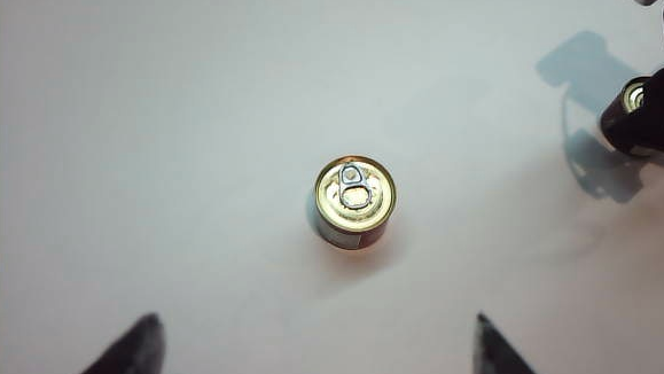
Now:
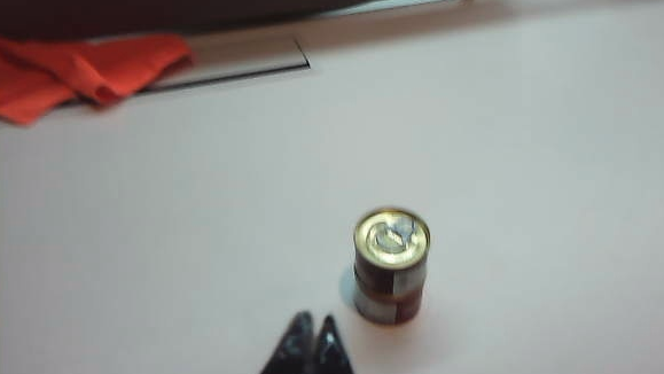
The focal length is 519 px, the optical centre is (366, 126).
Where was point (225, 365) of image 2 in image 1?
[173, 301]
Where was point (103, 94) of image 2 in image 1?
out of view
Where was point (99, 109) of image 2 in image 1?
out of view
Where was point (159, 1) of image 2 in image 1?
out of view
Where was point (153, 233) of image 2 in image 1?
[65, 141]
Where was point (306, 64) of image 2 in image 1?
out of view
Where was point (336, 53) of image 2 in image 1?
out of view
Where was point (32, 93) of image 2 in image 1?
out of view
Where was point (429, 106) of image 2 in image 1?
out of view
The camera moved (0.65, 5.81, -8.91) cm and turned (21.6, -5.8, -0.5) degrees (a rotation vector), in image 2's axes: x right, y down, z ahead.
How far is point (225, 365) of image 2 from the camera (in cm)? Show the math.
Match in image 1: (173, 301)
Lens distortion: small
Corrected for the turn = (173, 301) rotated by (-21.6, 5.8, 0.5) degrees = (191, 550)
Disparity in y = 550 - 365 = 185 px
Pixels from centre = 550 - 126 = 424 px
Depth = (focal length · move down - pixels from centre · move ahead) / disparity = (519 · 5.81 - 424 · (-8.91)) / 185 = (3015.39 - (-3777.84)) / 185 = 6793.23 / 185 = 36.7 cm
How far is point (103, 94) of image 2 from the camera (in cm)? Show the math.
Match in image 1: out of view, so can't triangulate
Depth by eye ≈ 60.1 cm
